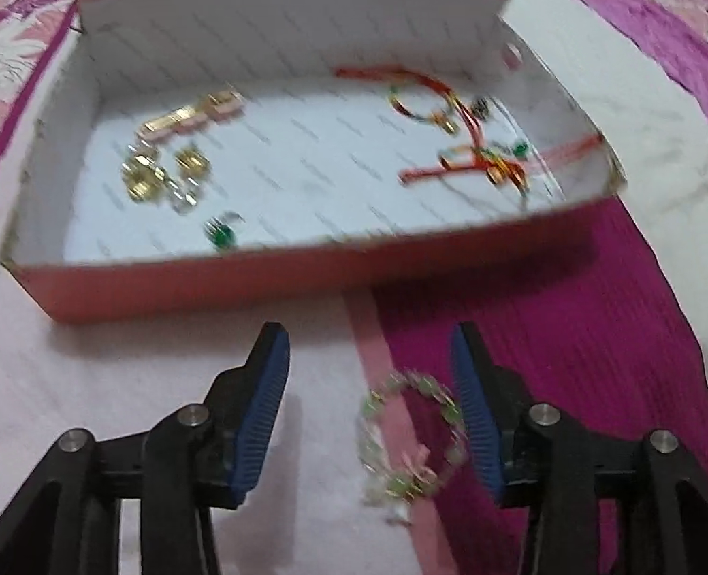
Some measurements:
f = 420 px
Q: What is the distance between the camera and point (408, 493) (m)? Answer in JSON.
A: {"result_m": 0.138}
Q: Estimate how far from the lens point (568, 110) is. (Unit: m) Answer in JSON.
A: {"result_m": 0.207}
Q: Order point (580, 171) and point (105, 216) by distance to the camera: which is closest? Answer in JSON.
A: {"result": "point (105, 216)"}
